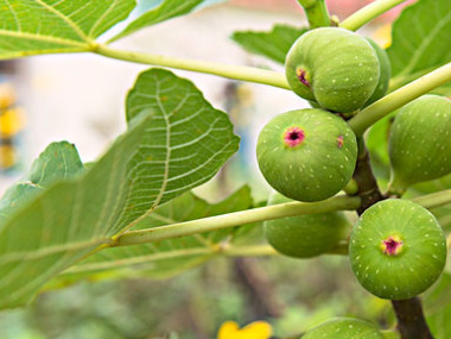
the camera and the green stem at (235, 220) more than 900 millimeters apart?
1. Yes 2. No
2
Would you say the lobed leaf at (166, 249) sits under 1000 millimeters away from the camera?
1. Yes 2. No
1
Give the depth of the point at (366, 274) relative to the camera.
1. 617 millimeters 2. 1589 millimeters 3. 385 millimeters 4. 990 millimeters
3
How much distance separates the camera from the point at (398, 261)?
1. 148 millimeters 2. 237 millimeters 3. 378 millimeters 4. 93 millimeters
3
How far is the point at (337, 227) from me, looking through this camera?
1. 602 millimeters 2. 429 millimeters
2
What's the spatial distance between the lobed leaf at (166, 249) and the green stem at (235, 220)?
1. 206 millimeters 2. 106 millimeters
2
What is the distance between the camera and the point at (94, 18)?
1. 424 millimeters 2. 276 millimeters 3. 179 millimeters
1
